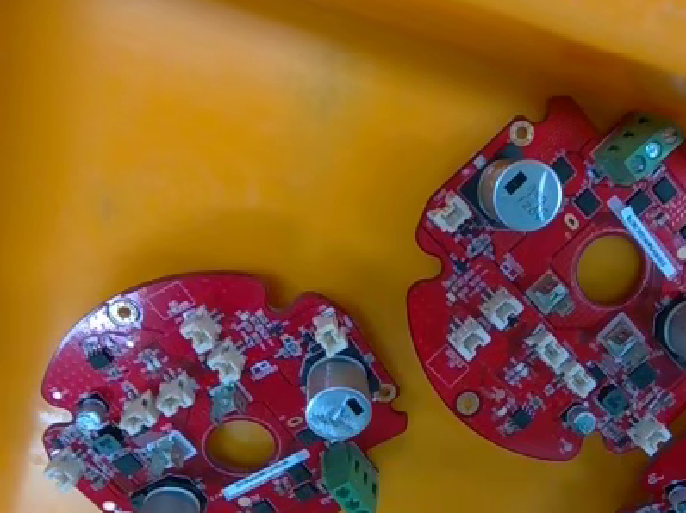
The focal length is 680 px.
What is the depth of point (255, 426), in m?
0.187
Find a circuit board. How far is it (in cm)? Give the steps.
Location: (507, 336)
Edge pixels: (524, 452), (614, 143)
Apparent size = sqrt((614 - 524)^2 + (452 - 143)^2) = 322 px
Actual size: about 8.3 cm
Distance = focal length * actual size / apparent size = 680 * 8.3 / 322 = 17.5 cm
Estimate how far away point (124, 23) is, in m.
0.156
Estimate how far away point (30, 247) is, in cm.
17.1
